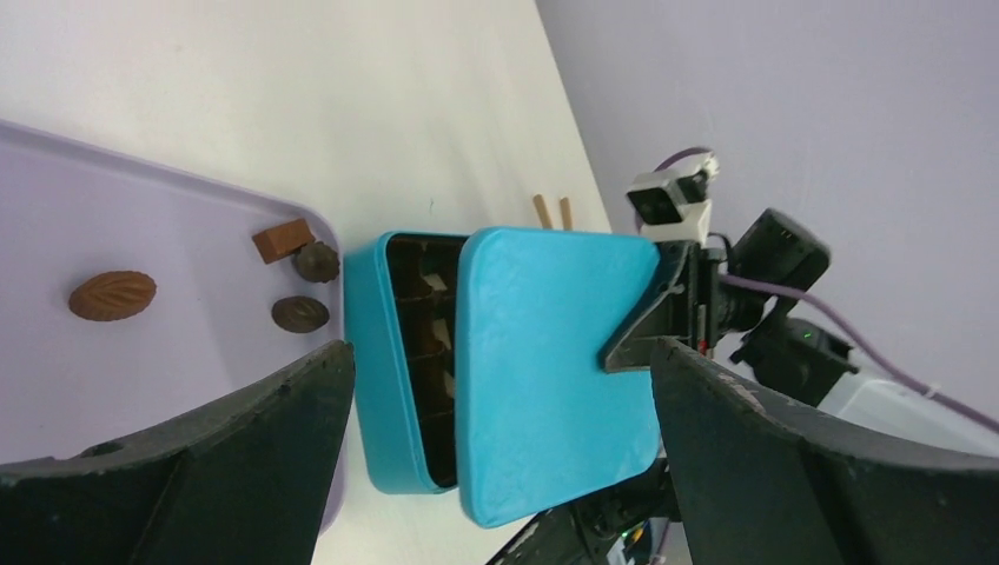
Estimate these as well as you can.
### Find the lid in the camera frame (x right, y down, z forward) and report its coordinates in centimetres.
(3.2, 9.3, 33.6)

